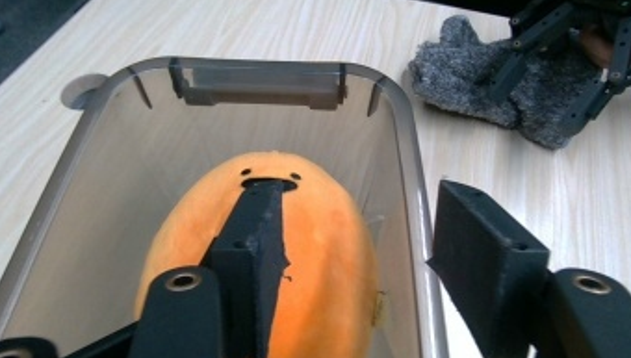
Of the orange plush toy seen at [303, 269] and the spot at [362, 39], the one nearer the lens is the orange plush toy seen at [303, 269].
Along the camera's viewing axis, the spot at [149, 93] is 23 centimetres out.
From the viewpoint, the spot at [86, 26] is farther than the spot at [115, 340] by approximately 38 centimetres.
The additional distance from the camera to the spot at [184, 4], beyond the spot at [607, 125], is 10 centimetres.
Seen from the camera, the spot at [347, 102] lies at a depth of 23 centimetres.
